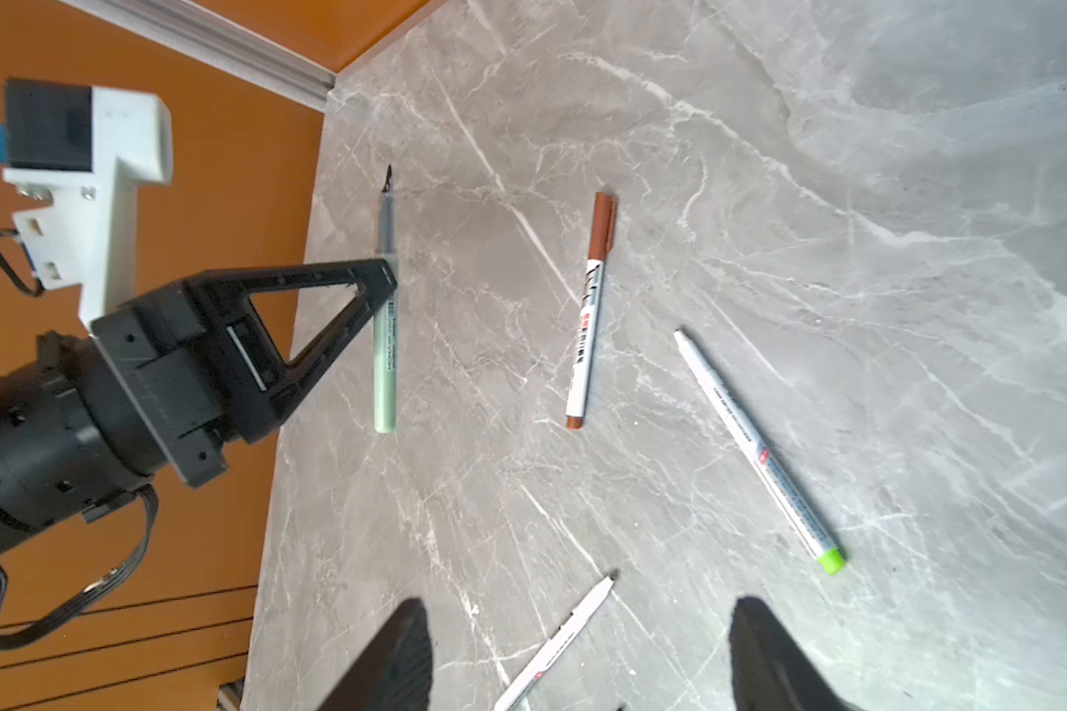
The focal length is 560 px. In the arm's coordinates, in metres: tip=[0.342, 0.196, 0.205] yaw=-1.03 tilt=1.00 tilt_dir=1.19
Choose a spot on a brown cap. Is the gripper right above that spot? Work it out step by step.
Brown cap: pixel (600, 241)
Where the gripper would land: (902, 541)
Offset right in the image ≈ -0.149 m
Offset up in the image ≈ 0.156 m
Image right, in the arm's axes = (cos(yaw), sin(yaw)) = (cos(-1.03), sin(-1.03)) = (0.515, -0.857)
Image up, in the arm's axes = (-sin(yaw), cos(yaw)) = (0.857, 0.515)
Move = offset right · image right + offset up · image up = -0.149 · (0.515, -0.857) + 0.156 · (0.857, 0.515) = (0.057, 0.208) m
New position = tip + move = (0.342, 0.196) + (0.057, 0.208) = (0.399, 0.404) m
Length of the move = √(0.057² + 0.208²) = 0.216 m
Lined up (within 0.02 m)? 0.216 ≥ 0.02, so no
